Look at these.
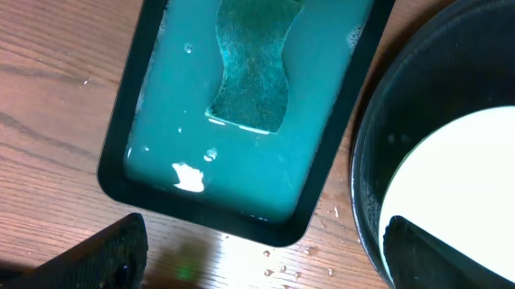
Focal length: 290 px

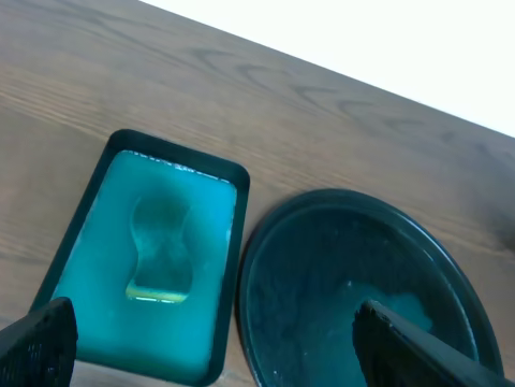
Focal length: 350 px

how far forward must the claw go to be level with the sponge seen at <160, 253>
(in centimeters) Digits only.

26.3

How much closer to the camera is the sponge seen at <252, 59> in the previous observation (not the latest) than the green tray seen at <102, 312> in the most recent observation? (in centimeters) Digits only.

12.0

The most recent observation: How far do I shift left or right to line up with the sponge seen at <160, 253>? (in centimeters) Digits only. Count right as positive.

-6.5

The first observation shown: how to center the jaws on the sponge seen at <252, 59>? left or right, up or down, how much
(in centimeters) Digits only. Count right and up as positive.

-1.1, +1.5

